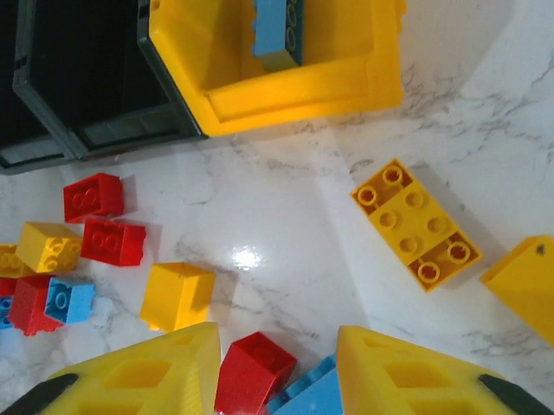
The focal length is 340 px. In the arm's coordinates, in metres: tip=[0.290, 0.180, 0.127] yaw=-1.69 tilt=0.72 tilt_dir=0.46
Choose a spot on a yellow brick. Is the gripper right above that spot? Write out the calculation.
Yellow brick: at (48, 248)
Going straight down, the gripper lands at: (367, 301)
Offset right in the picture ≈ -0.254 m
Offset up in the picture ≈ 0.034 m
Picture right, in the arm's axes = (cos(yaw), sin(yaw)) = (cos(-1.69), sin(-1.69)) = (-0.119, -0.993)
Picture up, in the arm's axes = (-sin(yaw), cos(yaw)) = (0.993, -0.119)
Move = offset right * picture right + offset up * picture up = -0.254 * (-0.119, -0.993) + 0.034 * (0.993, -0.119) = (0.064, 0.248) m
Goal = tip + move = (0.290, 0.180) + (0.064, 0.248) = (0.354, 0.428) m
Distance to move = sqrt(0.064^2 + 0.248^2) = 0.256 m
Lined up (within 0.02 m)? 0.256 >= 0.02, so no
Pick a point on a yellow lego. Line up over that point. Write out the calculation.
Yellow lego: at (428, 241)
Going straight down, the gripper lands at: (367, 301)
Offset right in the picture ≈ 0.034 m
Offset up in the picture ≈ 0.032 m
Picture right, in the arm's axes = (cos(yaw), sin(yaw)) = (cos(-1.69), sin(-1.69)) = (-0.119, -0.993)
Picture up, in the arm's axes = (-sin(yaw), cos(yaw)) = (0.993, -0.119)
Move = offset right * picture right + offset up * picture up = 0.034 * (-0.119, -0.993) + 0.032 * (0.993, -0.119) = (0.028, -0.038) m
Goal = tip + move = (0.290, 0.180) + (0.028, -0.038) = (0.318, 0.142) m
Distance to move = sqrt(0.028^2 + (-0.038)^2) = 0.047 m
Already lined up (within 0.02 m)? 0.047 >= 0.02, so no
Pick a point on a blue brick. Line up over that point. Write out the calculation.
Blue brick: at (70, 297)
Going straight down, the gripper lands at: (367, 301)
Offset right in the picture ≈ -0.234 m
Offset up in the picture ≈ -0.006 m
Picture right, in the arm's axes = (cos(yaw), sin(yaw)) = (cos(-1.69), sin(-1.69)) = (-0.119, -0.993)
Picture up, in the arm's axes = (-sin(yaw), cos(yaw)) = (0.993, -0.119)
Move = offset right * picture right + offset up * picture up = -0.234 * (-0.119, -0.993) + (-0.006) * (0.993, -0.119) = (0.022, 0.233) m
Goal = tip + move = (0.290, 0.180) + (0.022, 0.233) = (0.312, 0.413) m
Distance to move = sqrt(0.022^2 + 0.233^2) = 0.234 m
Already lined up (within 0.02 m)? 0.234 >= 0.02, so no
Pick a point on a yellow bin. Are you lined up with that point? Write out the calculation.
Yellow bin: at (202, 38)
Going straight down, the gripper lands at: (367, 301)
Offset right in the picture ≈ -0.081 m
Offset up in the picture ≈ 0.158 m
Picture right, in the arm's axes = (cos(yaw), sin(yaw)) = (cos(-1.69), sin(-1.69)) = (-0.119, -0.993)
Picture up, in the arm's axes = (-sin(yaw), cos(yaw)) = (0.993, -0.119)
Move = offset right * picture right + offset up * picture up = -0.081 * (-0.119, -0.993) + 0.158 * (0.993, -0.119) = (0.167, 0.062) m
Goal = tip + move = (0.290, 0.180) + (0.167, 0.062) = (0.457, 0.242) m
Distance to move = sqrt(0.167^2 + 0.062^2) = 0.178 m
Lined up (within 0.02 m)? 0.178 >= 0.02, so no
